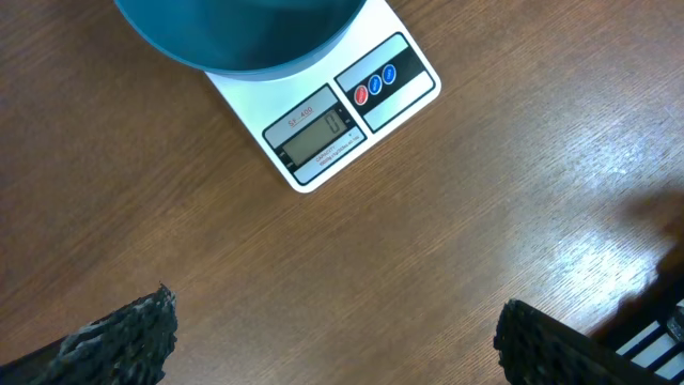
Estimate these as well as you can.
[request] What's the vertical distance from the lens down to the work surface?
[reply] 11.9 inches
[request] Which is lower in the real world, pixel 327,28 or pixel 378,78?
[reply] pixel 378,78
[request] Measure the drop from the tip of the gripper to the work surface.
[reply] 8.1 inches
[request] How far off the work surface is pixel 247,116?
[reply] 0.9 inches
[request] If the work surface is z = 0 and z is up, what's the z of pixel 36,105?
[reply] 0.0 inches
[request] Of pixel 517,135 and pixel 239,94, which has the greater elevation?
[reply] pixel 239,94
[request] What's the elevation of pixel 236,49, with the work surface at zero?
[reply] 1.5 inches
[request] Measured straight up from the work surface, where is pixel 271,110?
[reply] 0.9 inches
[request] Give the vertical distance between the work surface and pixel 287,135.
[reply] 0.8 inches
